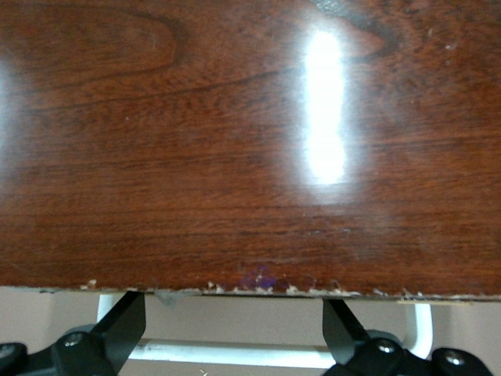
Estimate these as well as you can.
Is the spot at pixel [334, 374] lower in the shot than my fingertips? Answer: yes
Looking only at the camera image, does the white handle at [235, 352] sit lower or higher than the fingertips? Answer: lower
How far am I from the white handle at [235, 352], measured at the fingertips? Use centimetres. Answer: 2.3 centimeters
